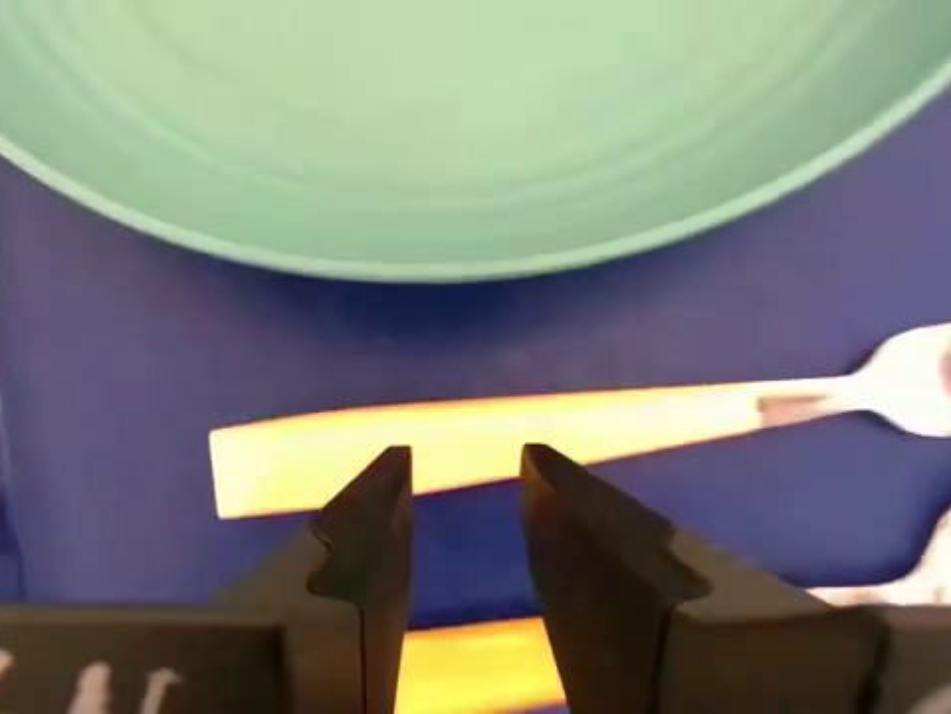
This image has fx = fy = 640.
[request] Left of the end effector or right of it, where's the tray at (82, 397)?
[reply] left
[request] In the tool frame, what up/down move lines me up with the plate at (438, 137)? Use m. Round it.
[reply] 0.05 up
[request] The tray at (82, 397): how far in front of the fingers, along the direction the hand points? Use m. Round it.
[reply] 0.03
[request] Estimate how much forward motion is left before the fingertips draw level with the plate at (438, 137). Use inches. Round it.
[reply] 2
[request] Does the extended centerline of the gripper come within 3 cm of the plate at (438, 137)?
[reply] nope
